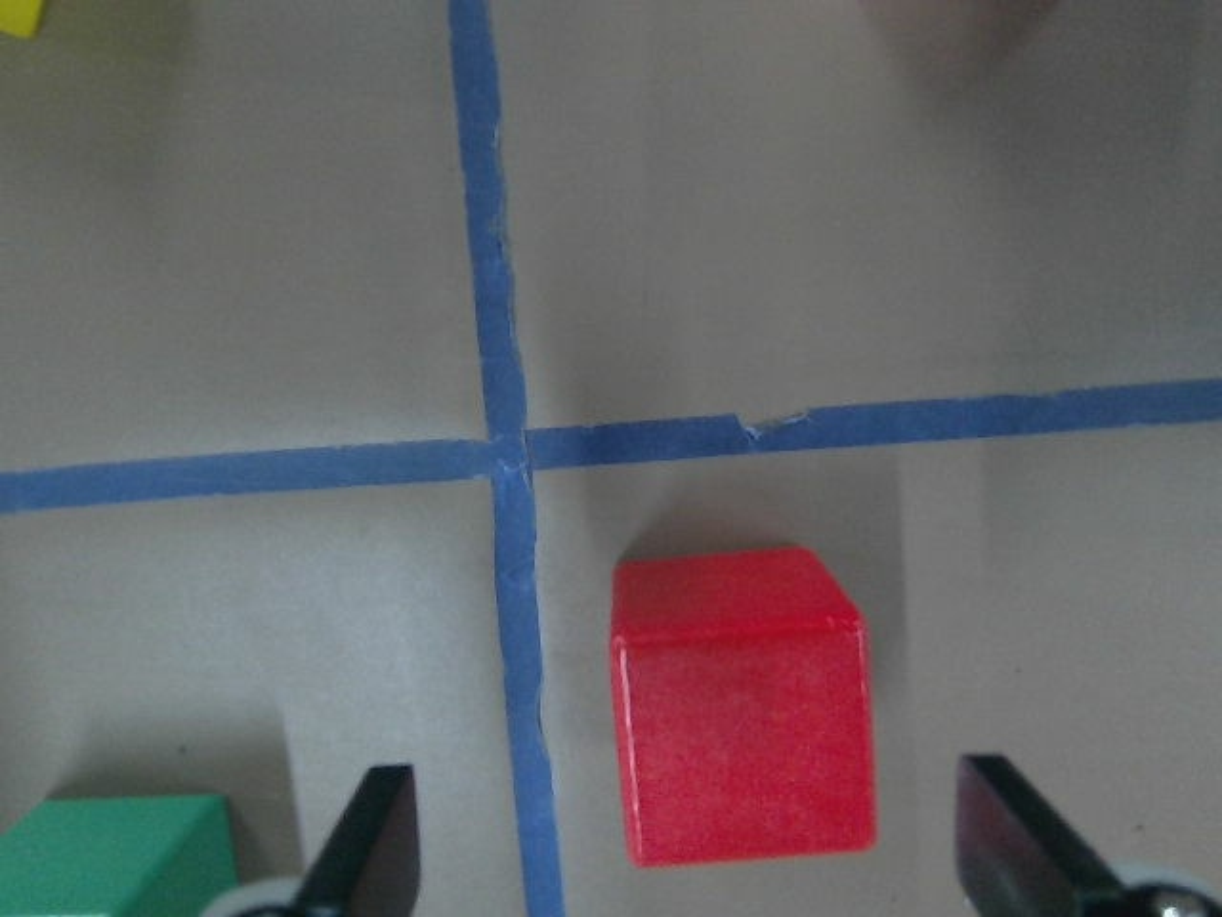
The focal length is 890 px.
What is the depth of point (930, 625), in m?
0.216
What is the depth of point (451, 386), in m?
0.207
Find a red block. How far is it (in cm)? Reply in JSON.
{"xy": [739, 667], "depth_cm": 16.8}
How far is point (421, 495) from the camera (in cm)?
21.1
